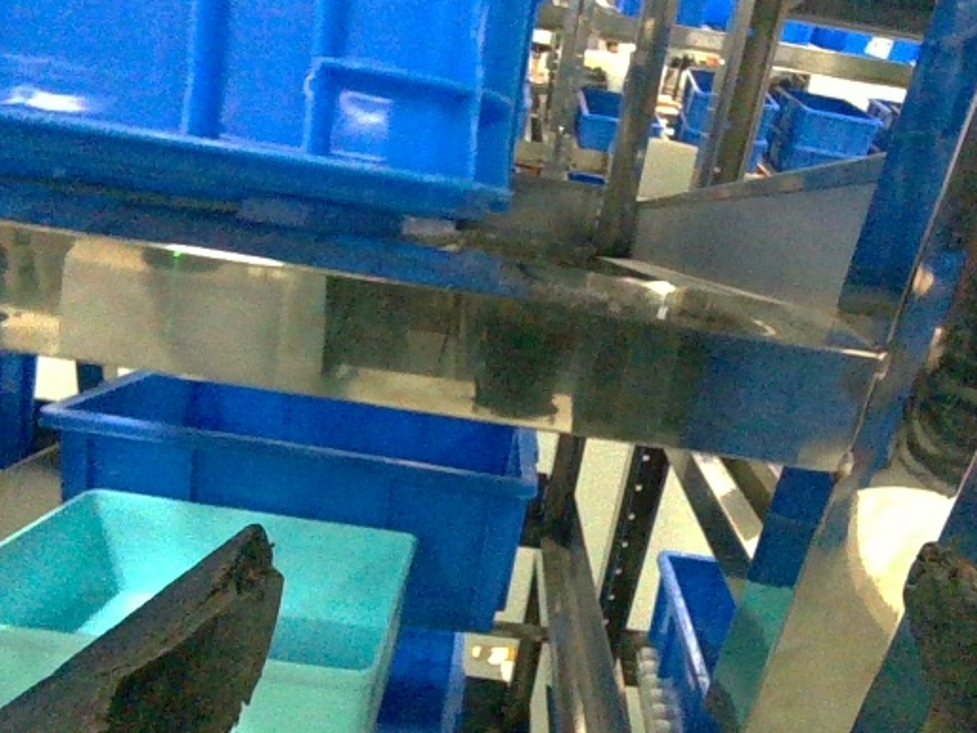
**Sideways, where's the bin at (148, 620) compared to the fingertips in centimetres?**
Best guess: 4.8 cm to the left.

